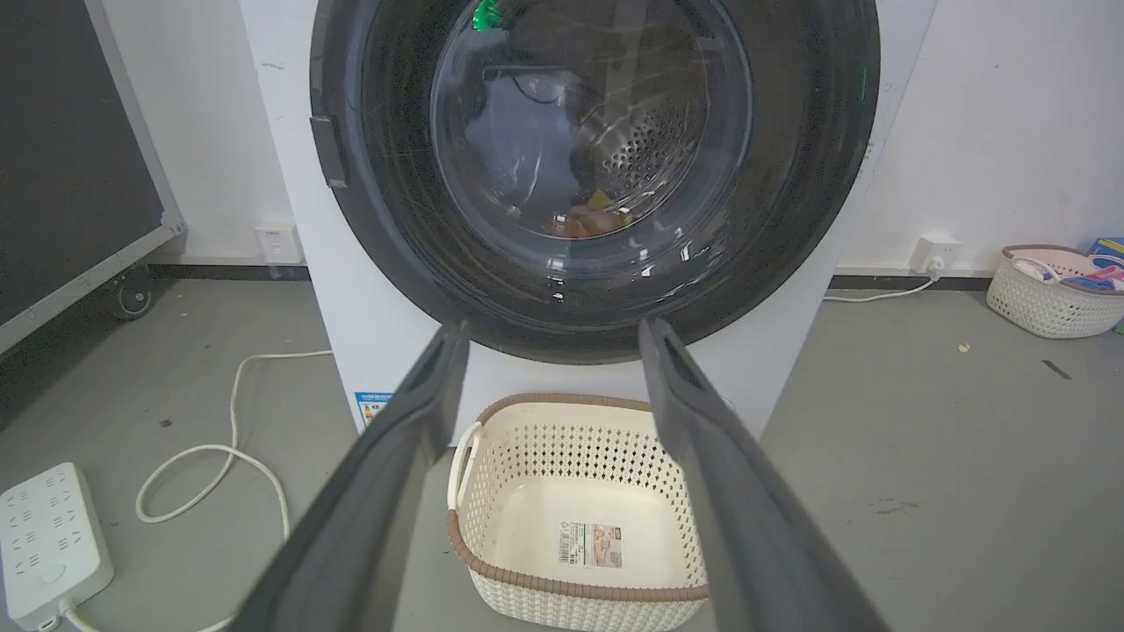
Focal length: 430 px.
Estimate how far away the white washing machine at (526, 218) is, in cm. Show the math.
True size ≈ 61.4 cm
Endpoints: (296, 218), (857, 218)
Size in pixels = 857 - 296 = 561 px
Depth = focal length × true size / size in pixels = 430 × 61.4 / 561 = 47.1 cm
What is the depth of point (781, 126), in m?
0.40
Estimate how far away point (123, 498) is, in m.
0.60
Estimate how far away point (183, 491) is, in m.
0.61
